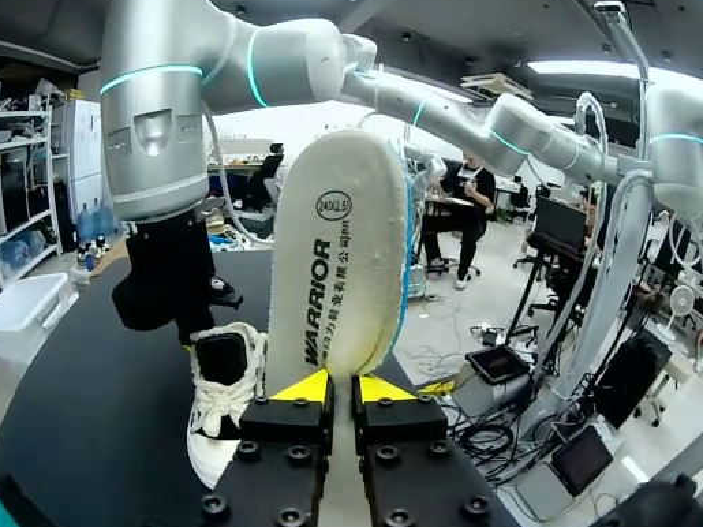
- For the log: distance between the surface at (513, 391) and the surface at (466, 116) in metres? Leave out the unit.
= 1.02
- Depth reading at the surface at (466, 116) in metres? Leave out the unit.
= 0.55
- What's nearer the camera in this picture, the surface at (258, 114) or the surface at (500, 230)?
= surface at (258, 114)
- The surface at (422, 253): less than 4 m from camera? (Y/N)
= Y
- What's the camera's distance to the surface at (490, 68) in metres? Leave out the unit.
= 3.75
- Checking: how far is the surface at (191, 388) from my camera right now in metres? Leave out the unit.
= 0.33
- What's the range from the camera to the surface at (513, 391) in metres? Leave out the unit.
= 0.96
